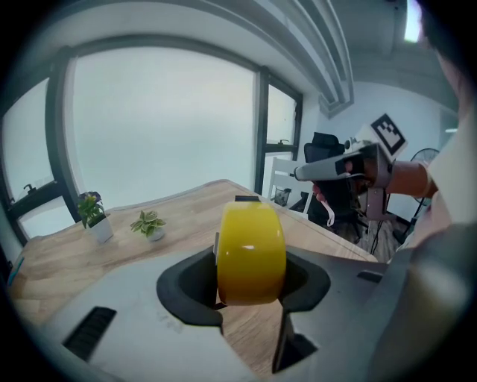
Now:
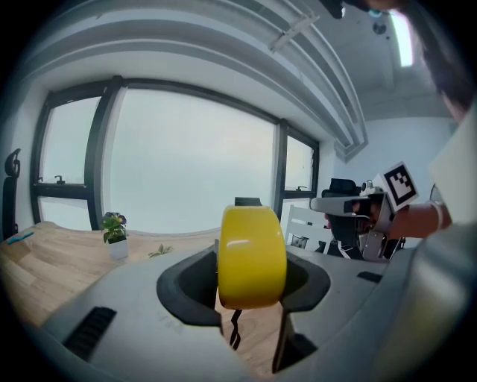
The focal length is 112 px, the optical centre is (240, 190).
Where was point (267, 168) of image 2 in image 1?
[248, 120]
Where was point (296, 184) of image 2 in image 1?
[278, 138]
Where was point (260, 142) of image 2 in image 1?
[238, 91]
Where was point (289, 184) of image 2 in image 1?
[271, 138]
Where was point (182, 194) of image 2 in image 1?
[157, 158]
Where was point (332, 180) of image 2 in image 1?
[315, 134]
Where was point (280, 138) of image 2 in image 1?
[261, 88]
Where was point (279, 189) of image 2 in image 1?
[261, 143]
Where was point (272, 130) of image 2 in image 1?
[252, 78]
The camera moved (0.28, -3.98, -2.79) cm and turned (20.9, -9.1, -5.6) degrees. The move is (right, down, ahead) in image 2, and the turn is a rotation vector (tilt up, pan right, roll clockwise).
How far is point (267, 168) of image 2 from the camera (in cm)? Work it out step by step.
Match in image 1: (248, 120)
Lens distortion: too large to triangulate
Depth by eye ≈ 121.2 cm
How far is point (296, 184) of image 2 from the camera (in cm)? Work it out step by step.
Match in image 1: (278, 138)
Lens distortion: small
Corrected for the turn = (278, 138) rotated by (-20.9, 9.1, 5.6) degrees = (298, 185)
Shift in x = 298 − 296 = 2 px, too small to triangulate
Depth by eye ≈ 145.1 cm
